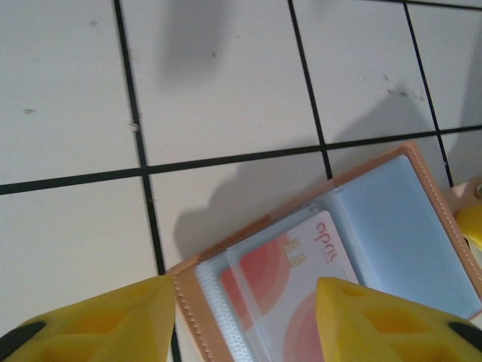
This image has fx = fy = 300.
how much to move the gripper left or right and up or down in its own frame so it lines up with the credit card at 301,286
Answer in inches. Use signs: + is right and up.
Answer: [+1.1, -1.4]
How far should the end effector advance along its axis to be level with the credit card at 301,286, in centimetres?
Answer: 3.6
